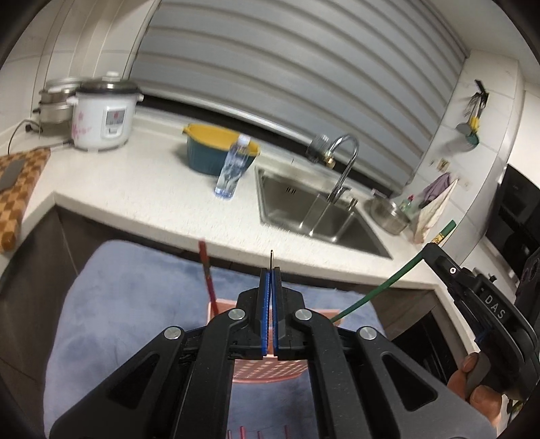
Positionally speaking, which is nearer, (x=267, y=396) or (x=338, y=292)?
(x=267, y=396)

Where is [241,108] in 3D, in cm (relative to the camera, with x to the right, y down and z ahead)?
(-12.7, -48.3, 81.3)

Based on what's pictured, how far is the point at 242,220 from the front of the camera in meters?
0.52

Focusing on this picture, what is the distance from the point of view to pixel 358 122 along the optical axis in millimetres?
891

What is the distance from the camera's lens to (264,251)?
465 millimetres

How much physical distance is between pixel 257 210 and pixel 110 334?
1.580 feet

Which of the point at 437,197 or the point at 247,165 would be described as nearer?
the point at 247,165

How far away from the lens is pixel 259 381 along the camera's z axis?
0.26 m

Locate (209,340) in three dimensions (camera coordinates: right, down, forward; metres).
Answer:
(-0.021, 0.042, 0.062)

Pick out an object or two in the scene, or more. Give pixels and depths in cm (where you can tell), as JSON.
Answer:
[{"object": "sink", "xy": [317, 209], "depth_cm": 98.4}, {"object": "water bottle", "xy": [233, 169]}, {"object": "rice cooker", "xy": [104, 115]}, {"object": "green chopstick", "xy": [386, 285]}, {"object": "white counter", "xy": [152, 189], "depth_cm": 46.4}, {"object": "blue towel", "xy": [118, 304], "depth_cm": 26.2}]

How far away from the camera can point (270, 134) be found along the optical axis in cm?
93.5

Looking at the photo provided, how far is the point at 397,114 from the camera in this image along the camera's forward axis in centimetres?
86.6

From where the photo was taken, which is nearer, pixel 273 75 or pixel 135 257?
pixel 135 257

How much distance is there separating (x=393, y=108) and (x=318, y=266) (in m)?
0.94

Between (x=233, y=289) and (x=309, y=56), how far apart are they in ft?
3.06

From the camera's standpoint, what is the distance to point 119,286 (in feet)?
0.95

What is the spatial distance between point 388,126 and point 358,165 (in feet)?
0.96

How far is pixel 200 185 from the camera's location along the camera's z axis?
576 mm
